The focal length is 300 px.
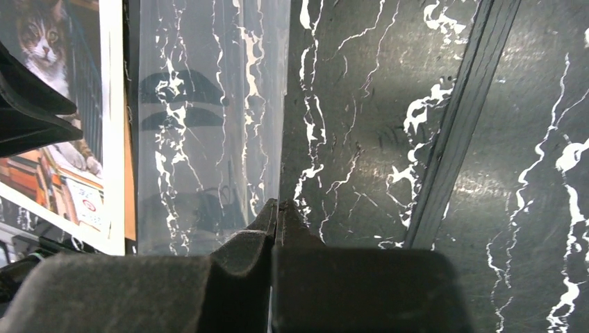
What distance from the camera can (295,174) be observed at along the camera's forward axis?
296 millimetres

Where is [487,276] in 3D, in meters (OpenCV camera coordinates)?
(0.162, 0.090, 0.250)

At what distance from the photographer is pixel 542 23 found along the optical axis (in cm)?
19.5

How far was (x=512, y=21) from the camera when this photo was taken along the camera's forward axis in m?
0.201

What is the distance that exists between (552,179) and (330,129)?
16.9 cm

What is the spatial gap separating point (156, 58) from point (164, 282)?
0.350 m

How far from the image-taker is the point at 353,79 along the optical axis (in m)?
0.251

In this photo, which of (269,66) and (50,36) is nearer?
(269,66)

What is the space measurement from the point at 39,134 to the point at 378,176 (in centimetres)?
33.5

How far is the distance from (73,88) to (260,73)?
0.275 meters

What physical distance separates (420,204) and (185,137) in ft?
0.834

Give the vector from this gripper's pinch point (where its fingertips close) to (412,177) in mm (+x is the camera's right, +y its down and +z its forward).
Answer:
(107, -11, 104)

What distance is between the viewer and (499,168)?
0.745 ft

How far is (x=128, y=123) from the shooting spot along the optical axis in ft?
1.200

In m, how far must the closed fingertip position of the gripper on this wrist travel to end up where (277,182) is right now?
0.158

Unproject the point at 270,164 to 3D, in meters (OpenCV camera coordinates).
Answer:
(-0.025, -0.005, 0.304)

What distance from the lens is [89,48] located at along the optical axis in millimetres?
357

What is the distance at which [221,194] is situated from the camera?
13.36 inches

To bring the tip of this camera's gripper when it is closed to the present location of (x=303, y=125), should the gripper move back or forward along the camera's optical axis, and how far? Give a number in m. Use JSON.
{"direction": "forward", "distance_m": 0.131}

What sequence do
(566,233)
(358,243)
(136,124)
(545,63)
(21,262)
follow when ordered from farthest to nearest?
(21,262) > (136,124) > (358,243) > (566,233) > (545,63)

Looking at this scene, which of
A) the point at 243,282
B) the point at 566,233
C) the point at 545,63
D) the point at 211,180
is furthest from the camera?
the point at 211,180

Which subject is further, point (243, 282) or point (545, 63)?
point (545, 63)

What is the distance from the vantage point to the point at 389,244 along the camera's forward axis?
277mm

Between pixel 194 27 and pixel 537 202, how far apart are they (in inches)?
13.22

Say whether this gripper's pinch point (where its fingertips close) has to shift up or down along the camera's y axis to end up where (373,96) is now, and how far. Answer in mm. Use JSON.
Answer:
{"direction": "up", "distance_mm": 79}

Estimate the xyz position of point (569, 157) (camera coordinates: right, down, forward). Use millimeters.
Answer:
(192, -9, 208)
